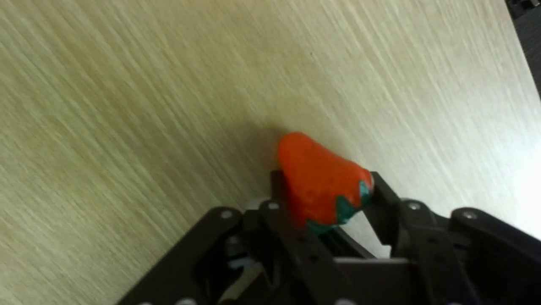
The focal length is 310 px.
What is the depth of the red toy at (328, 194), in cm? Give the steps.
Actual span ≈ 4.3 cm
Edge pixels: (279, 166), (357, 211)
Span in pixels = √((357 - 279)² + (211 - 166)²) = 90 px
Depth = focal length · actual span / span in pixels = 310 · 4.3 / 90 = 14.8 cm
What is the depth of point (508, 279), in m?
0.104
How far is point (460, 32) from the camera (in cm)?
17.3
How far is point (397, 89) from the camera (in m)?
0.174
